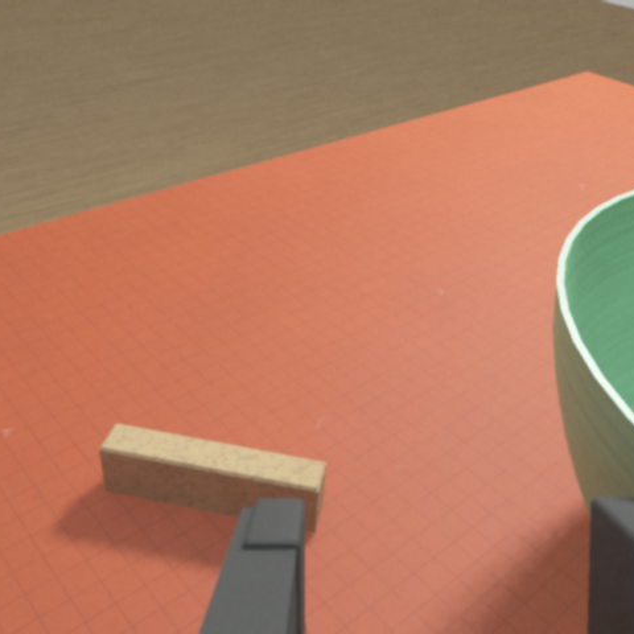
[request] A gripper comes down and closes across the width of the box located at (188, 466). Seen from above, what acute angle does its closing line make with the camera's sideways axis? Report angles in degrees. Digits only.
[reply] 80
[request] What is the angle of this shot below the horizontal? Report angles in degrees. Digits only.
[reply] 35
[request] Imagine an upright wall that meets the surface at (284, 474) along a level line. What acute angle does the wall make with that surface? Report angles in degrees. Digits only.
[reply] 89
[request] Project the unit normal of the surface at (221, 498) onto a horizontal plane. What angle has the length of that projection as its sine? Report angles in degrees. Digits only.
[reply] 90
